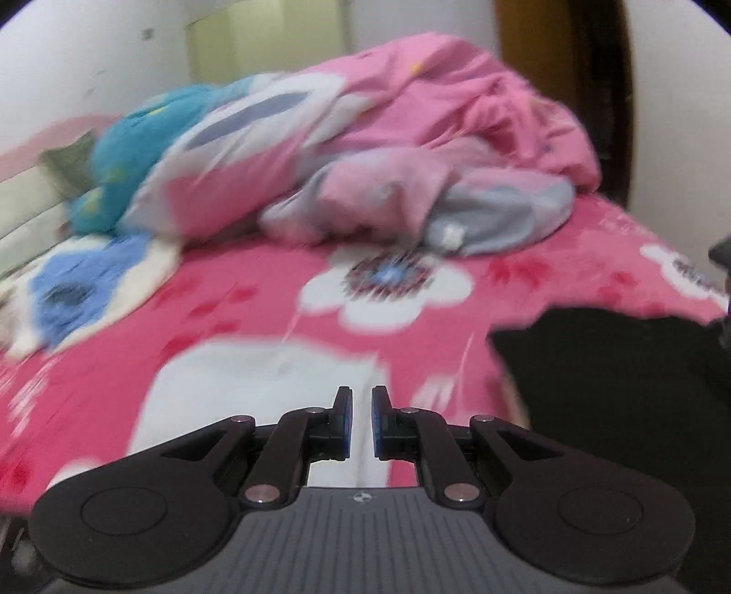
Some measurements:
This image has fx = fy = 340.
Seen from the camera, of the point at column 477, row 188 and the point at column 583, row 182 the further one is the point at column 583, row 182.
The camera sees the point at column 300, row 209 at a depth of 0.549m.
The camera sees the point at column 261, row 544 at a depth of 0.043m.
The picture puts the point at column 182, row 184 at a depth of 0.542m.
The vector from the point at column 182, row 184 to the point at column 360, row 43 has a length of 1.999m.
